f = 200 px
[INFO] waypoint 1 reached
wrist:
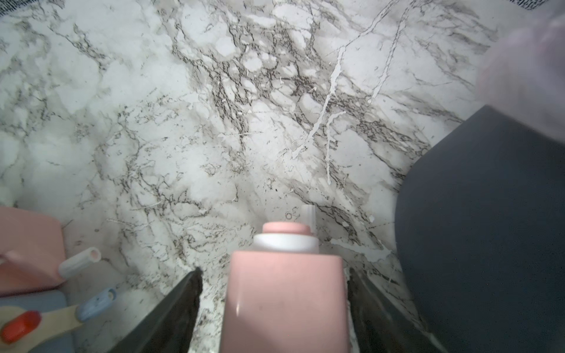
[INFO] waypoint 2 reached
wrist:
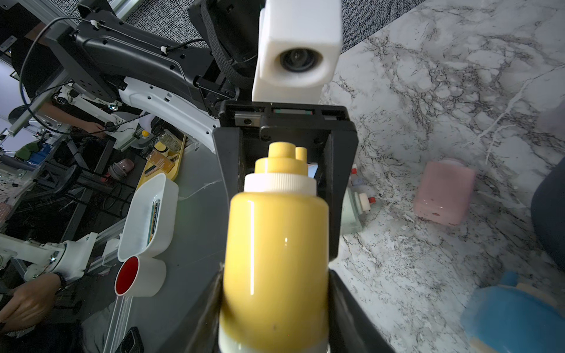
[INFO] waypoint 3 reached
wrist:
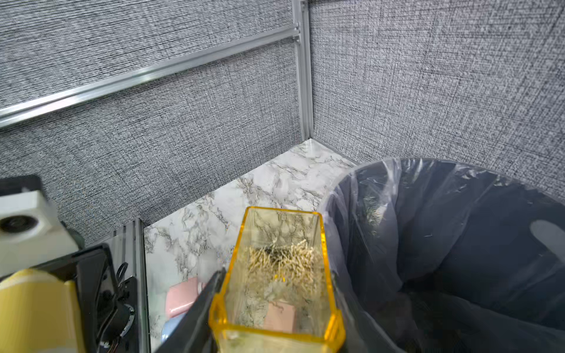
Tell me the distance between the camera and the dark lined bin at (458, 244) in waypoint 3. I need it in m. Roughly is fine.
0.26 m

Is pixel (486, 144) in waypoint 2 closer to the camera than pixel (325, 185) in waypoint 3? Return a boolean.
True

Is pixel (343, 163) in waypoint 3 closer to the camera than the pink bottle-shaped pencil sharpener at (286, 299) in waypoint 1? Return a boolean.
False

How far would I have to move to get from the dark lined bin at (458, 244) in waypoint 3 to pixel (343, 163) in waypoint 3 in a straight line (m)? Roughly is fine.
0.46 m

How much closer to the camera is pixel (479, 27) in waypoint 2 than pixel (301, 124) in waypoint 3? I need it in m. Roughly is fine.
0.47 m

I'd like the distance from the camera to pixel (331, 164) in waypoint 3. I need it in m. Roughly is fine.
0.72 m

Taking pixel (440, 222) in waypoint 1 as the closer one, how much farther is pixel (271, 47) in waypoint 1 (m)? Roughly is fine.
0.12 m

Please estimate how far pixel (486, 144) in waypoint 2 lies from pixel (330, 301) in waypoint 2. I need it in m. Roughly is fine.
0.41 m

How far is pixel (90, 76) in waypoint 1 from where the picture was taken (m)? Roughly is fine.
0.22 m

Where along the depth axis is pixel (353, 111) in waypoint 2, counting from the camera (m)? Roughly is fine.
0.48 m

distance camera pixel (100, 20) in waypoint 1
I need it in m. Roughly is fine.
0.25 m

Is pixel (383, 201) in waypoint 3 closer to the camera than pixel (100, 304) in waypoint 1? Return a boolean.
False

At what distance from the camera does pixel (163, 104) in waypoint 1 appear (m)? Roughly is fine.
0.21 m

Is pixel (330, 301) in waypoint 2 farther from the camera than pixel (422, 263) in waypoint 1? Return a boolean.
False

